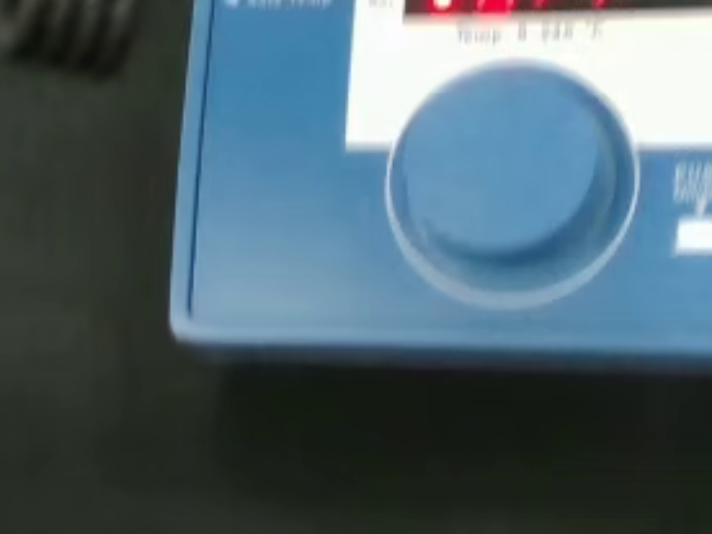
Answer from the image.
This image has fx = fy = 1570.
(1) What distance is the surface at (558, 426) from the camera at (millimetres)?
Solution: 269 millimetres or so.
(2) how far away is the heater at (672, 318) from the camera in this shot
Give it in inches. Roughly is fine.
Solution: Roughly 10 inches.
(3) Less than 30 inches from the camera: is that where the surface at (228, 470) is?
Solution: yes
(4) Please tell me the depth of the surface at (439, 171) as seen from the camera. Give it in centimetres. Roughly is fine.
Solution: 25 centimetres or so.
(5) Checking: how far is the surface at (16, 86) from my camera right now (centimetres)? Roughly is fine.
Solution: 32 centimetres from the camera.
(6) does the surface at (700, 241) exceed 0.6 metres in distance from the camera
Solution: no
